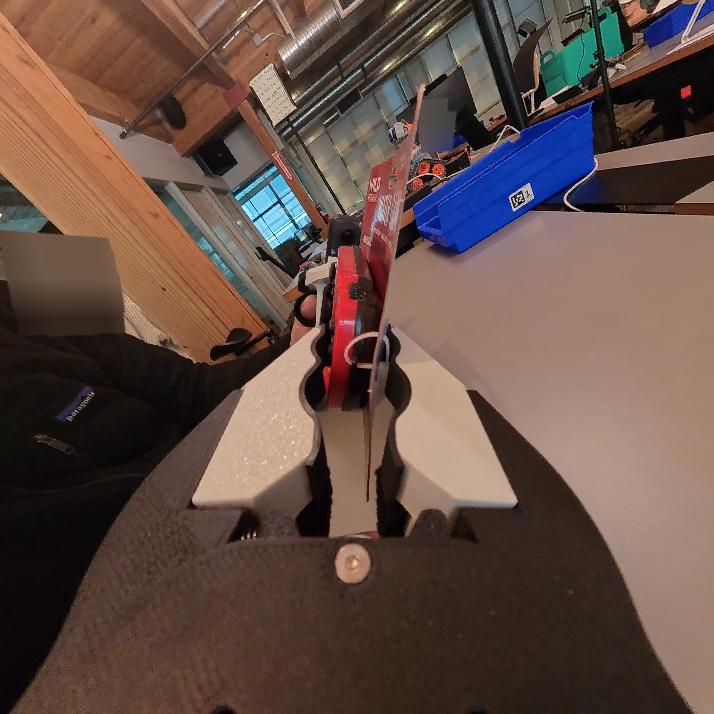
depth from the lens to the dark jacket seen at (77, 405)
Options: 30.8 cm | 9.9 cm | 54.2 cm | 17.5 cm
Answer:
30.8 cm
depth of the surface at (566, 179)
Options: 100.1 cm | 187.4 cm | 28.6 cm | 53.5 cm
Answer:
53.5 cm
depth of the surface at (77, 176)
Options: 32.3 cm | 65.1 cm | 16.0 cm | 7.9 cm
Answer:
65.1 cm
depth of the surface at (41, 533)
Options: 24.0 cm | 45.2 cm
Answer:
24.0 cm
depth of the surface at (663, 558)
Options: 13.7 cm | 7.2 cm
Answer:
13.7 cm
